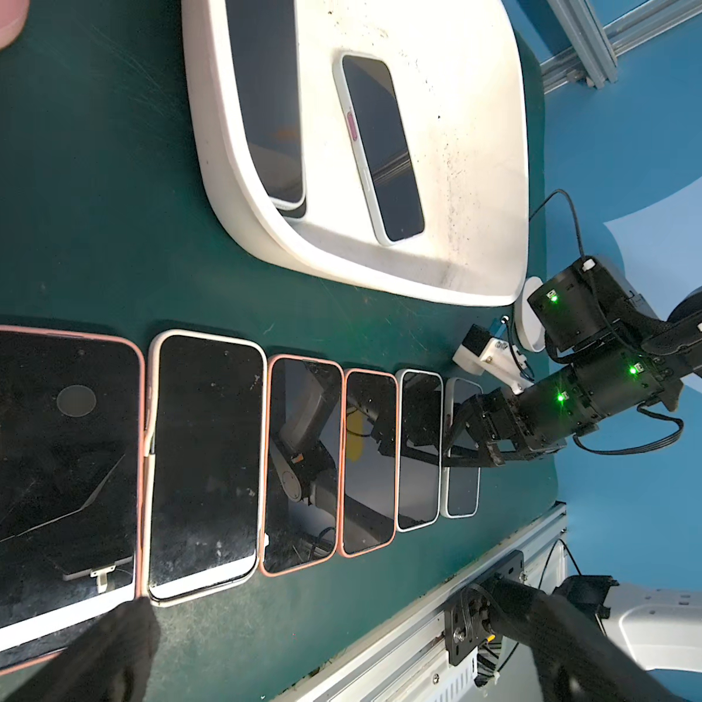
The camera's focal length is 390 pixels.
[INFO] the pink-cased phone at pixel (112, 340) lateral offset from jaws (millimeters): left 125
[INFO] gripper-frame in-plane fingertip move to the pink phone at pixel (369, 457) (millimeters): right 22; down 133
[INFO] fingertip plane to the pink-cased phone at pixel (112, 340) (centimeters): 13.3
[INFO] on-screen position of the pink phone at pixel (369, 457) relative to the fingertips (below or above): above
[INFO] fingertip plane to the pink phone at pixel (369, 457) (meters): 0.219
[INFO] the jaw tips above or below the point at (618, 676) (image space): above
